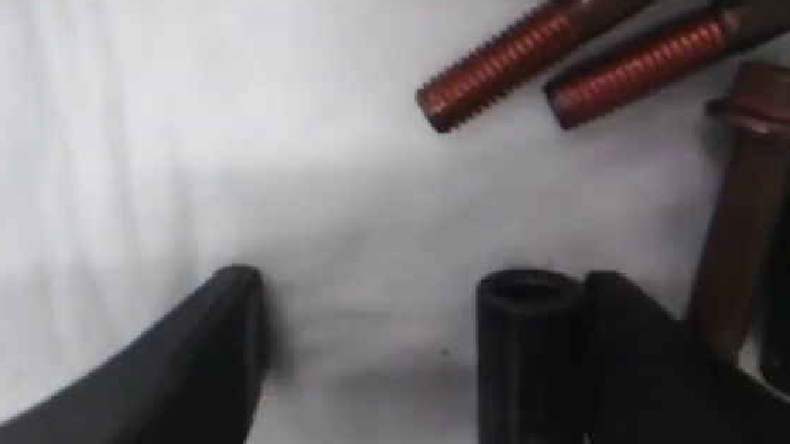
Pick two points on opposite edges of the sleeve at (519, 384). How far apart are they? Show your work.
Actual size ≈ 1.7 cm
Opposite edges: (476, 384), (578, 384)
Size in pixels = 578 - 476 = 102 px
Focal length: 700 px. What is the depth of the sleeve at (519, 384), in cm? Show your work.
Depth = focal length · actual size / size in pixels = 700 · 1.7 / 102 = 11.7 cm
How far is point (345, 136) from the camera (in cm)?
12.0
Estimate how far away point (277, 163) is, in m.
0.12
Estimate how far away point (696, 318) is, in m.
0.12
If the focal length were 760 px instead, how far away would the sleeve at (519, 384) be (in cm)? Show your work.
Depth = focal length · actual size / size in pixels = 760 · 1.7 / 102 = 12.7 cm
